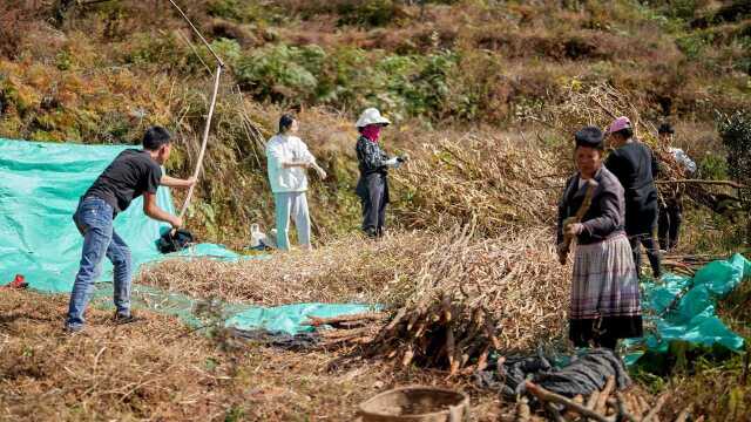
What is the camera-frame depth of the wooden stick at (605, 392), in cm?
395.7
